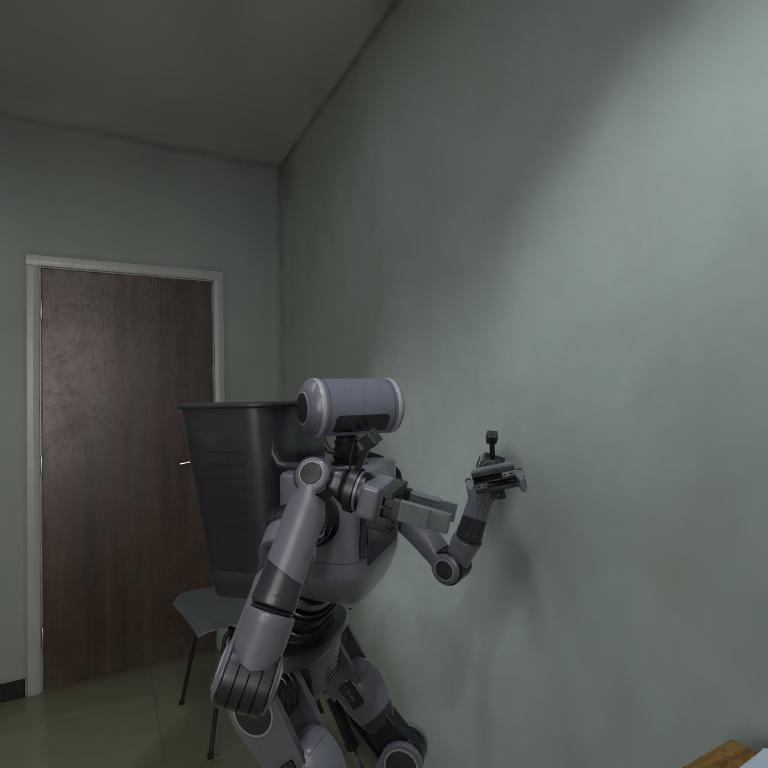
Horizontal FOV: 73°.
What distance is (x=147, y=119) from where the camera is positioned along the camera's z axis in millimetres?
2489

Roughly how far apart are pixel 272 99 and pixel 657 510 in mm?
2304

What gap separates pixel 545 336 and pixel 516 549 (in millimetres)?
523

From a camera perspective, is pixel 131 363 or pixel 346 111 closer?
pixel 346 111

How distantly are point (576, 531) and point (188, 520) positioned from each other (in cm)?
221.9

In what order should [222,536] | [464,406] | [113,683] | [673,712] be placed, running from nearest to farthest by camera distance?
[673,712] → [222,536] → [464,406] → [113,683]

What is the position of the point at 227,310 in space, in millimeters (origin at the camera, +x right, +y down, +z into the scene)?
(-868, -408, 2867)

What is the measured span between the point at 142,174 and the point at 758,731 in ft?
10.156

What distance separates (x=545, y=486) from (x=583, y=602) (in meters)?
0.249

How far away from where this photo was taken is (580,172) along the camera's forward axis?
42.77 inches

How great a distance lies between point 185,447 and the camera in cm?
274.2

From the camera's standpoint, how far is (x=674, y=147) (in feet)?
2.971

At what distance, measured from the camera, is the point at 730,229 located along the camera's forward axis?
2.706ft

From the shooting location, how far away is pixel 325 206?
2367mm

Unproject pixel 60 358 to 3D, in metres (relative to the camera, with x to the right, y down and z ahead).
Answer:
(-1.560, -0.123, 2.492)

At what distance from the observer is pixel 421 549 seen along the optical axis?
1.347m

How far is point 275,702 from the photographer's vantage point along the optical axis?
3.442ft

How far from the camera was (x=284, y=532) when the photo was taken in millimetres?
756

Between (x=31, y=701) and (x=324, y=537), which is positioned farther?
(x=31, y=701)

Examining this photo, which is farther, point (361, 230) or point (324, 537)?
point (361, 230)

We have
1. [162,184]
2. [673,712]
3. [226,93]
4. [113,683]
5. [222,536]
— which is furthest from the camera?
[162,184]

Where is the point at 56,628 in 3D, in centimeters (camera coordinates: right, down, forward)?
(-155.0, 115.7, 244.6)

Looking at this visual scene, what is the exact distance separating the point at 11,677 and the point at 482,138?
2962 millimetres
